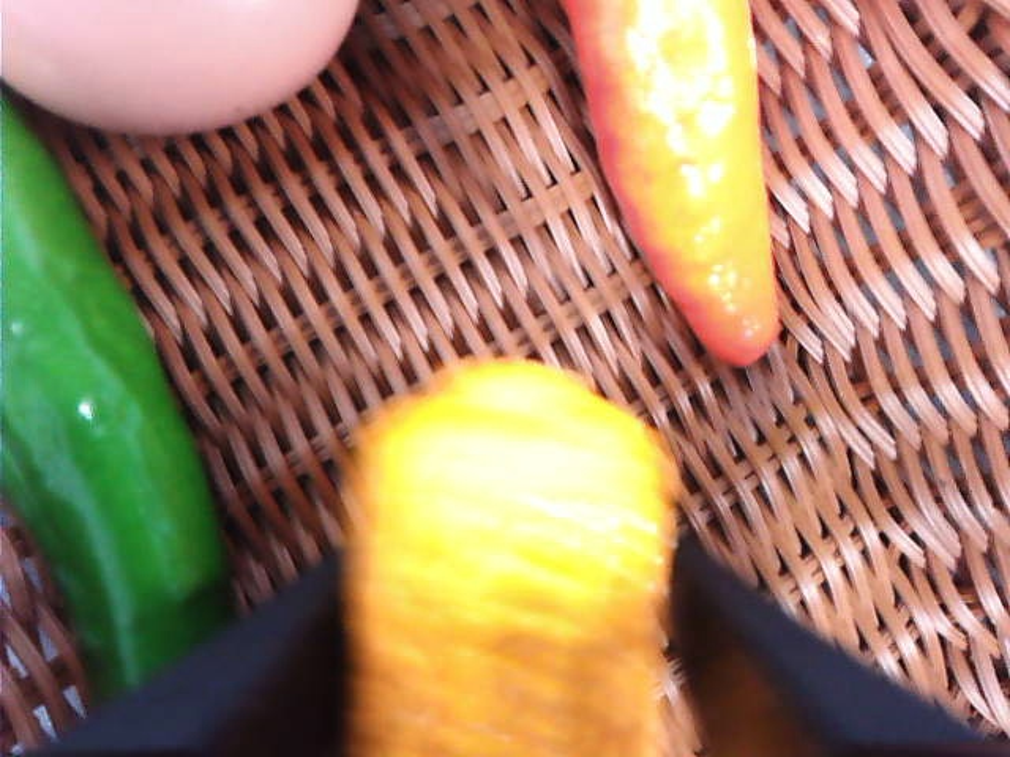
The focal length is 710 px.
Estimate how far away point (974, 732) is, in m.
0.067
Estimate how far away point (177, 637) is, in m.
0.111
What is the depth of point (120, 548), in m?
0.112
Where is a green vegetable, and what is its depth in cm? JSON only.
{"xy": [87, 428], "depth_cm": 11.1}
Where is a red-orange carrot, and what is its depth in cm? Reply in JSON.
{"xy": [680, 156], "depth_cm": 12.1}
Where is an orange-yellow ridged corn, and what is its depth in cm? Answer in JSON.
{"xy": [505, 554], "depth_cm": 9.0}
